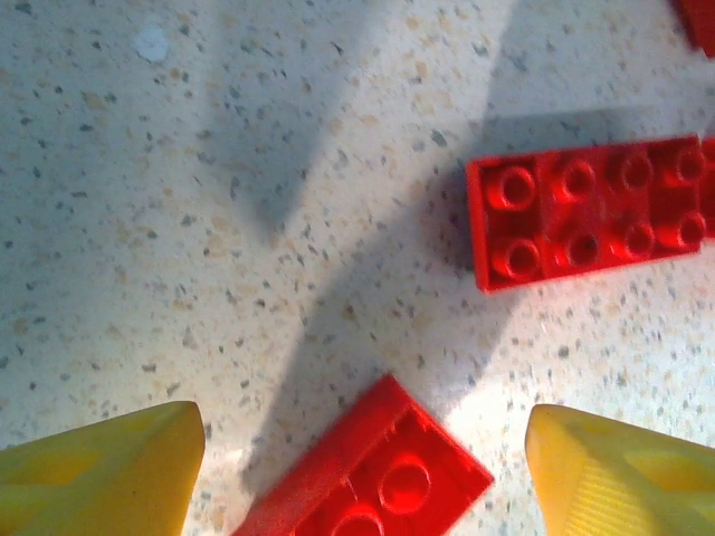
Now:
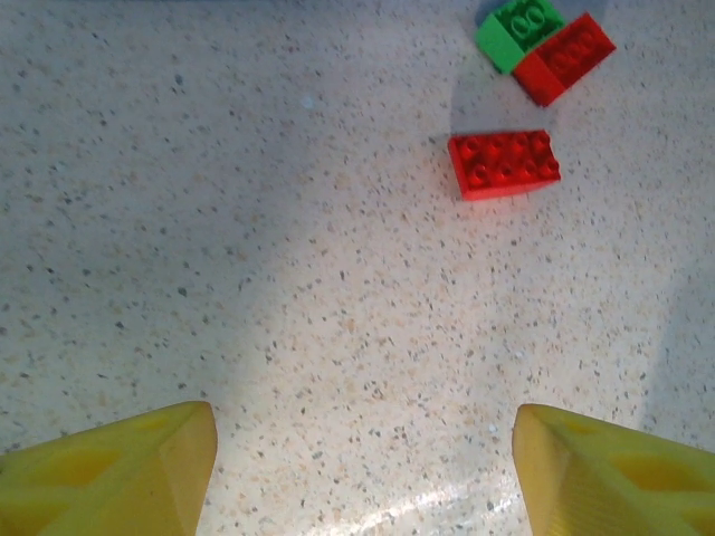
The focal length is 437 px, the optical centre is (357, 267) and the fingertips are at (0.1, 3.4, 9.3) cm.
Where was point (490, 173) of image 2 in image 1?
[544, 249]
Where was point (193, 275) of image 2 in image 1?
out of view
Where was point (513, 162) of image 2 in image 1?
[604, 226]
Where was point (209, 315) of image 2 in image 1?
out of view
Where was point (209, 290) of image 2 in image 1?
out of view
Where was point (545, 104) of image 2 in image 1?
[710, 49]
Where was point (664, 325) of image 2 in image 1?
out of view
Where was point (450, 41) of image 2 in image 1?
out of view
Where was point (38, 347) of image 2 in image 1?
out of view
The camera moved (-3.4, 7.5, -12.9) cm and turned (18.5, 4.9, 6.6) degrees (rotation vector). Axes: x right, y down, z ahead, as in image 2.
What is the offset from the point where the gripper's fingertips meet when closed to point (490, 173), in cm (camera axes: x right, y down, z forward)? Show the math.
Match in image 1: (544, 249)
Lens distortion: small
Corrected for the turn = (544, 249) rotated by (-18.5, -4.9, -6.6) degrees = (511, 372)
Shift in y = 372 − 173 = 199 px
Pixels from centre = 372 − 267 = 105 px
Depth = (focal length × move down − pixels from centre × move ahead) ÷ shift = (437 × 7.5 − 105 × (-12.9)) ÷ 199 = (3277.5 − (-1354.5)) ÷ 199 = 4632 ÷ 199 = 23.3 cm
Right of the camera = (x − centre x) × depth ÷ focal length = (490 − 357) × 23.3 ÷ 437 = 7.1 cm
Down from the camera = (y − centre y) × depth ÷ focal length = (173 − 267) × 23.3 ÷ 437 = -5.0 cm
Offset = (right, down, depth) − fingertips = (7.1, -5.0, 23.3) − (0.1, 3.4, 9.3) = (7.0, -8.4, 14.0) cm
Between the fingers? no
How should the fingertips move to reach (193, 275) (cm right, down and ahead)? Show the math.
Match in image 1: out of view, so can't triangulate
Depth by eye ≈ 19.2 cm
Right of the camera = (x − centre x) × depth ÷ focal length = (193 − 357) × 19.2 ÷ 437 = -7.2 cm
Down from the camera = (y − centre y) × depth ÷ focal length = (275 − 267) × 19.2 ÷ 437 = 0.4 cm
Offset = (right, down, depth) − fingertips = (-7.2, 0.4, 19.2) − (0.1, 3.4, 9.3) = (-7.3, -3.0, 9.9) cm
Between the fingers? no
